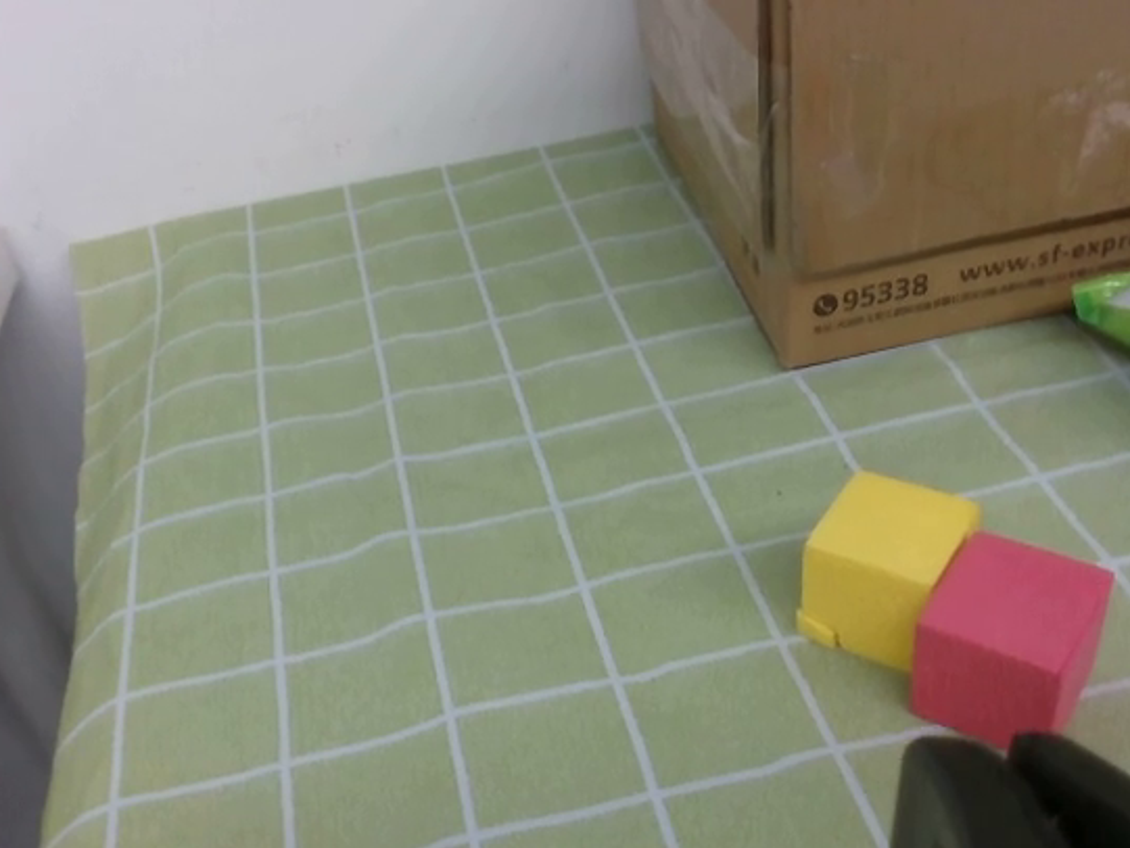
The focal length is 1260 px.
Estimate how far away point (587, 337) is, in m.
0.501
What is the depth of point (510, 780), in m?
0.341
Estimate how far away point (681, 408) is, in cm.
45.6
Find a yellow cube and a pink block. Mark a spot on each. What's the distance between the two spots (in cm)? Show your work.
Yellow cube: pixel (886, 539), depth ≈ 33.8 cm
Pink block: pixel (1016, 613), depth ≈ 31.1 cm
Difference across the image ≈ 2.9 cm
Depth difference = 33.8 − 31.1 = 2.7 cm
Straight-line distance = √(difference across the image² + depth difference²) = √(2.9² + 2.7²) = 4.0 cm
